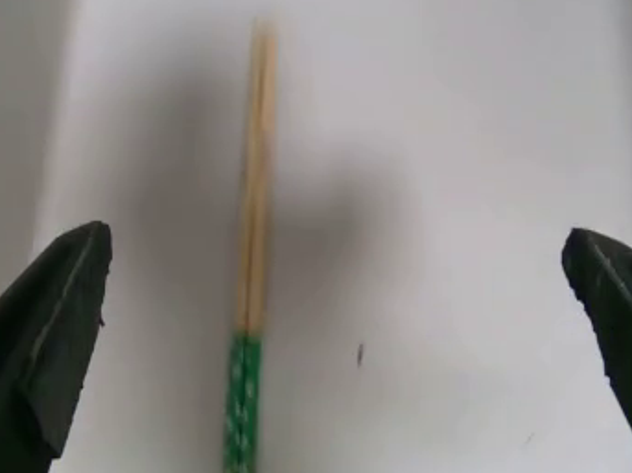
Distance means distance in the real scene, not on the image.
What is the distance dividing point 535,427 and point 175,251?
0.586 feet

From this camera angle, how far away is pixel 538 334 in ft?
0.89

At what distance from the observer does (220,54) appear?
313 mm

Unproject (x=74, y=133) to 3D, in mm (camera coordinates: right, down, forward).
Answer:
(-121, -52, 301)

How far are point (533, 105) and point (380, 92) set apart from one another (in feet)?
0.25

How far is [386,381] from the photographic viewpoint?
26.4cm

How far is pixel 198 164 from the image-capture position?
295 mm

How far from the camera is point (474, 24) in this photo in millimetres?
316

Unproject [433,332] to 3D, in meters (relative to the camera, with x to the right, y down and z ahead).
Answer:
(0.053, 0.043, 0.270)

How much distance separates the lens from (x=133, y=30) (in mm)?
314

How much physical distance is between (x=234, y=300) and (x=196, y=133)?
0.289 ft

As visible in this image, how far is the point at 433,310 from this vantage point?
27.4cm

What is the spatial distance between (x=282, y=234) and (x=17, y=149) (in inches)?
5.08

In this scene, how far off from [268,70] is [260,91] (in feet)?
0.04

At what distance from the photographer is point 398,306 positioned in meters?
0.27

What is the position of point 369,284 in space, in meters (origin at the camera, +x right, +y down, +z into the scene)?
(0.024, 0.022, 0.278)

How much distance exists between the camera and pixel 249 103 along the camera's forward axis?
30.5 centimetres

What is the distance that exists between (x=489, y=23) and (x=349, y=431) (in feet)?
0.71
